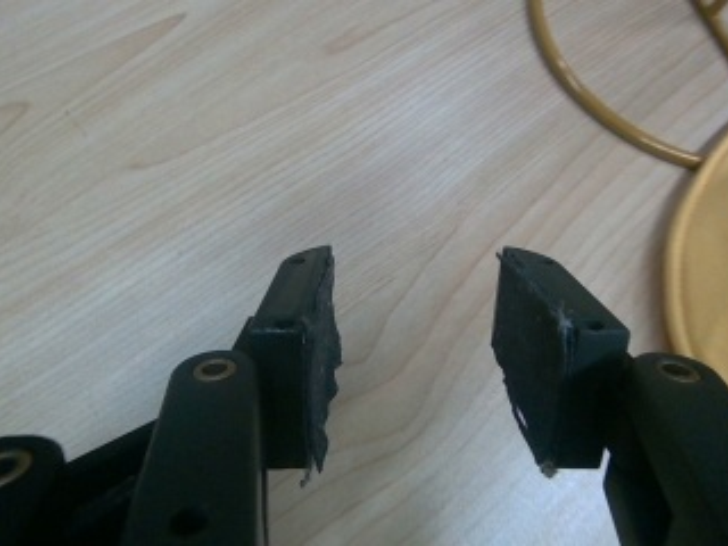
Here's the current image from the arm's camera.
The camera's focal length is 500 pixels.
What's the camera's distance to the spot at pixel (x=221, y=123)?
about 7.7 in

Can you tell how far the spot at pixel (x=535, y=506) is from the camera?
about 6.0 in

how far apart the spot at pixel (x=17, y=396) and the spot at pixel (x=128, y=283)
about 1.9 in

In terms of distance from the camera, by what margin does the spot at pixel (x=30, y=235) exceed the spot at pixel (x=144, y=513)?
about 5.1 in

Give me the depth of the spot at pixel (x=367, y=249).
about 7.1 in

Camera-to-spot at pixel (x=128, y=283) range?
about 6.9 in

